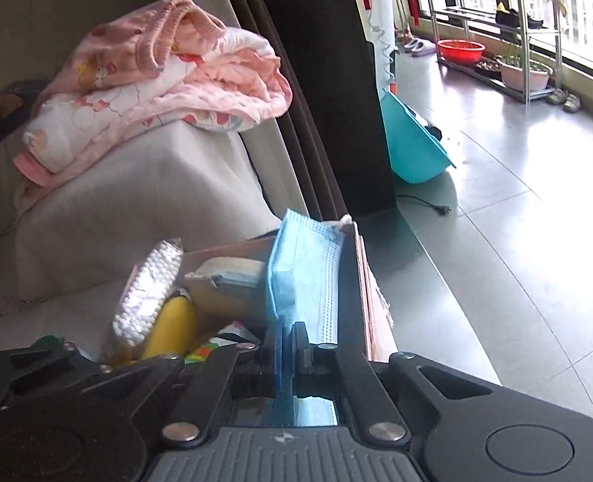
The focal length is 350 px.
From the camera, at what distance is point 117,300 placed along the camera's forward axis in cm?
35.7

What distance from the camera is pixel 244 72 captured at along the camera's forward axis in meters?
0.49

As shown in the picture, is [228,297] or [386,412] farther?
[228,297]

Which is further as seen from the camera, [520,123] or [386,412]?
[520,123]

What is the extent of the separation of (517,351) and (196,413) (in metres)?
0.85

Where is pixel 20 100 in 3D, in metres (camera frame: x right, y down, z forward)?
(-0.840, -0.439, 0.759)

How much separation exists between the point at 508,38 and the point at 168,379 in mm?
2395

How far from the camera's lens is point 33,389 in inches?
4.92

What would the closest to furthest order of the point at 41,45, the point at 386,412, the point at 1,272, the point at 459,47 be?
the point at 386,412, the point at 1,272, the point at 41,45, the point at 459,47

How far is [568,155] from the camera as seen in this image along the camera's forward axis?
1101 millimetres

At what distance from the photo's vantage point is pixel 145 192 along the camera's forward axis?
30.5 centimetres

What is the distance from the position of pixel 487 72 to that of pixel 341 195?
1.53m

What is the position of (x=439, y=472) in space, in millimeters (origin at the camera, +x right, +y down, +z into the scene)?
(24, 37, 44)

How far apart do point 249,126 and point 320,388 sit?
15.60 inches

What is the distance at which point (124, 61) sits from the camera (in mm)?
311

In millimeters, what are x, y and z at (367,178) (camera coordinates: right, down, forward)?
(213, -187, 1027)

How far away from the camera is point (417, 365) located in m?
0.08

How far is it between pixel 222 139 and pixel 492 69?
2.01 metres

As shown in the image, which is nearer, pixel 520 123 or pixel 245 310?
pixel 245 310

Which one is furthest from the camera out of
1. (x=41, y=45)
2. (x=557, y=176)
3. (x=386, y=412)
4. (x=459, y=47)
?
(x=459, y=47)

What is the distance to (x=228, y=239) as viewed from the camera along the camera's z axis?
0.32 m

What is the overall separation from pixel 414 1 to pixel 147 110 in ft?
10.74

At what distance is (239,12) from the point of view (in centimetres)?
55.9
